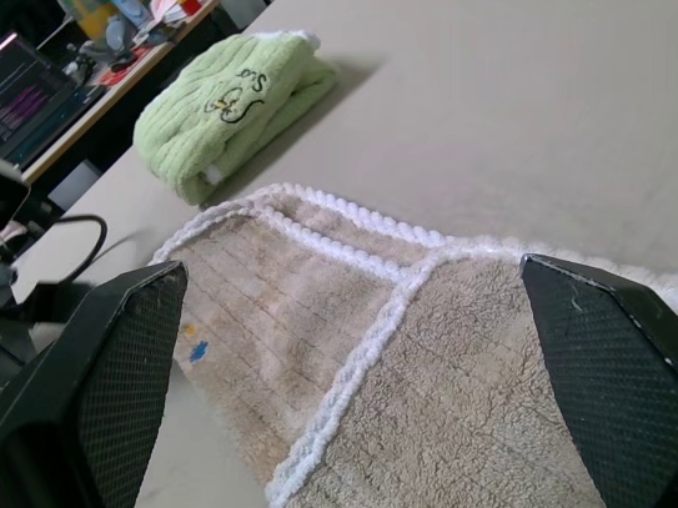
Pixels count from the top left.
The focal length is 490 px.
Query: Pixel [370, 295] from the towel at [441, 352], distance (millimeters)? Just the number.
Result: 46
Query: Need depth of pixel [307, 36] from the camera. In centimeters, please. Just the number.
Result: 35.5
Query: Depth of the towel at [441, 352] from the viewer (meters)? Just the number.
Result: 0.178
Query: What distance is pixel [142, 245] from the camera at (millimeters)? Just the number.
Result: 386
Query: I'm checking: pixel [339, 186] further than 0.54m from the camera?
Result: No
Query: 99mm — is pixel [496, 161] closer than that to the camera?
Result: No
